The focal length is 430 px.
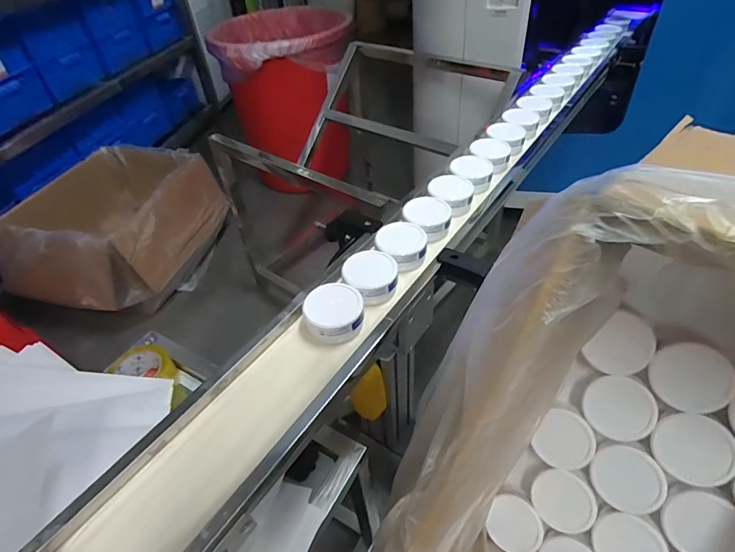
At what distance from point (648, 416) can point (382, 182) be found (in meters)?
1.300

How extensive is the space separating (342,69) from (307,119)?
30.8 cm

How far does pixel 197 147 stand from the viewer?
7.247ft

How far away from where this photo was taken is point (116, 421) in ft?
1.959

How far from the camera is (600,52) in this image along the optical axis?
44.44 inches

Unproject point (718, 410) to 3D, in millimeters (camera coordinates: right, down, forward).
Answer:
(370, 142, 447)

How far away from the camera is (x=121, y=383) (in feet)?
2.143

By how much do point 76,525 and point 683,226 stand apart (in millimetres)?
540

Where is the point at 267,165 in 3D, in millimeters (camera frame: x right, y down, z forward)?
(-358, -394, 1537)

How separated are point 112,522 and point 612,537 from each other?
1.783 feet

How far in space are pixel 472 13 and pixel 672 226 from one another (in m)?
1.129

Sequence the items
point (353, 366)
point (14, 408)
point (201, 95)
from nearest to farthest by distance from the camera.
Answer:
1. point (353, 366)
2. point (14, 408)
3. point (201, 95)

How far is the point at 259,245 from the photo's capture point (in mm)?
1580

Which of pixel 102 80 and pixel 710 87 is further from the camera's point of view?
pixel 102 80

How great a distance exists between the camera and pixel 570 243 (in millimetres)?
269

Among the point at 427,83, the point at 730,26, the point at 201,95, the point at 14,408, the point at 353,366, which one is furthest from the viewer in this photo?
the point at 201,95

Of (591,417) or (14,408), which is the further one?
(14,408)

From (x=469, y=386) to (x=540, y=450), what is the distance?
47.7 cm

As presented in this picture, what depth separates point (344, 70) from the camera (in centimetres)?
133.5

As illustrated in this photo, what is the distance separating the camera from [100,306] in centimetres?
129.6

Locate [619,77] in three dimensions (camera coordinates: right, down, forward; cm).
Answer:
(76.2, -59.8, 128.7)

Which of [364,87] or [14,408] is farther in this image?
[364,87]

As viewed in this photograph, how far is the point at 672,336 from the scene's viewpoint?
493 mm
